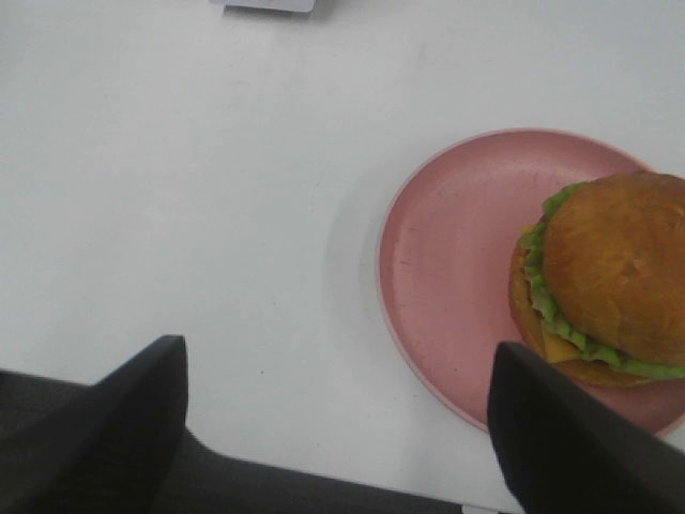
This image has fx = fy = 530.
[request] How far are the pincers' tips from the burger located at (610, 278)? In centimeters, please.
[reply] From the fingertips, the distance to the burger located at (610, 278) comes to 15.9 centimeters.
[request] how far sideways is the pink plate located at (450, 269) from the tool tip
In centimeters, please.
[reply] Centering the tool tip on the pink plate located at (450, 269) calls for a sideways translation of 7.0 centimeters to the right.
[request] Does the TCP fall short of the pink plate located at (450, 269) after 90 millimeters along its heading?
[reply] Yes
